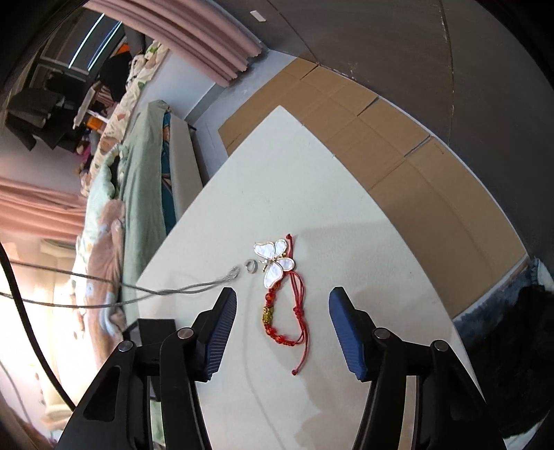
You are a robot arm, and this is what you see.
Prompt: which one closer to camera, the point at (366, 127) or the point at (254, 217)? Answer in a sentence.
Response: That's the point at (254, 217).

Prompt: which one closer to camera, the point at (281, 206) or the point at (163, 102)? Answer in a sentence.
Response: That's the point at (281, 206).

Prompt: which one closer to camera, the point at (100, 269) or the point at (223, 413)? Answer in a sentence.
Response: That's the point at (223, 413).

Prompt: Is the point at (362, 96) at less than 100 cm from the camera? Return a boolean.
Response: true

